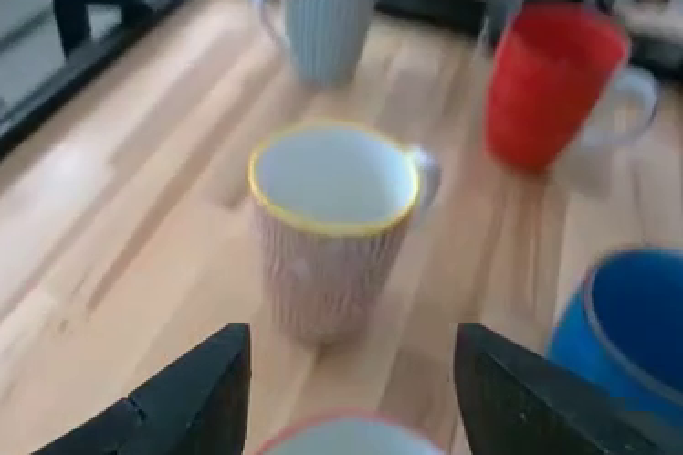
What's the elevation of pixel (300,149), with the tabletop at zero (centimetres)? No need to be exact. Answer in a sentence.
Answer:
It's 10cm up.
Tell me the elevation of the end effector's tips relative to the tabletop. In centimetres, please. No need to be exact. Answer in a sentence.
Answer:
The tips are 21cm up.
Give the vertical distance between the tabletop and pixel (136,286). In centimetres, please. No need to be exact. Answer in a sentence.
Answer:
It's 0cm up.
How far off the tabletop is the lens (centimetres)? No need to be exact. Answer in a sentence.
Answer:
The camera is at 30cm.
